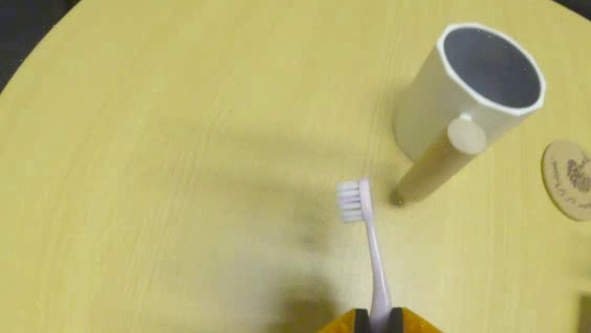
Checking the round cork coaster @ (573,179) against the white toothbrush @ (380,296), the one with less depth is the white toothbrush.
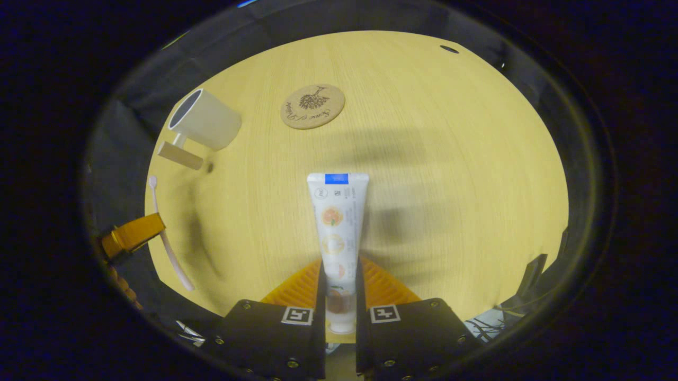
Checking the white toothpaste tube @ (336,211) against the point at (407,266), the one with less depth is the white toothpaste tube @ (336,211).
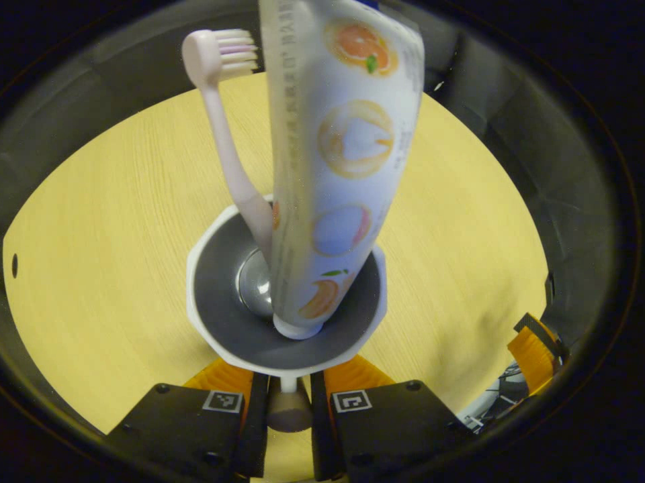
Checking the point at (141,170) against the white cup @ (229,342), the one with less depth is the white cup @ (229,342).
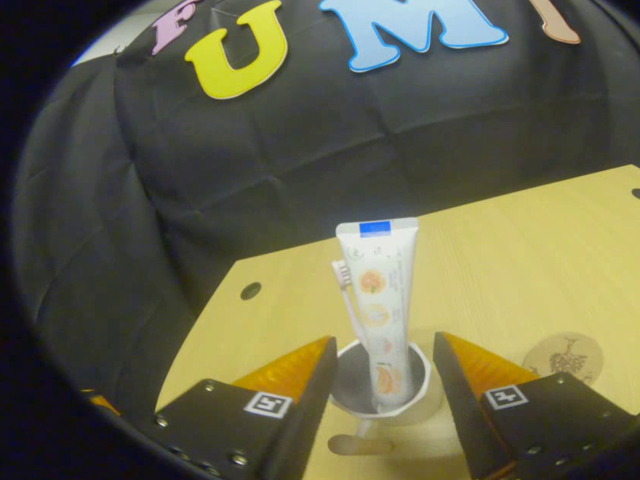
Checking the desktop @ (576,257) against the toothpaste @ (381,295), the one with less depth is the toothpaste.
